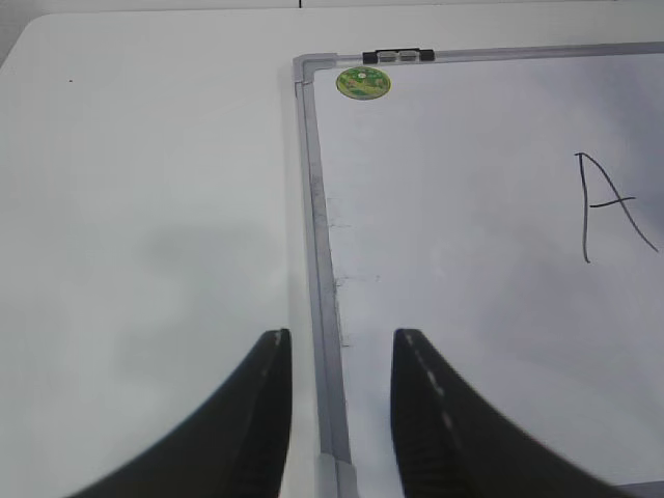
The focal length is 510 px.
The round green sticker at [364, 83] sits 51 centimeters from the camera.
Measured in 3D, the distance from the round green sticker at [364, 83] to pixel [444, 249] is 21 centimeters.
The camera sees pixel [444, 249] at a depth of 38 centimeters.
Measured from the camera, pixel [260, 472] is 8 centimeters away.
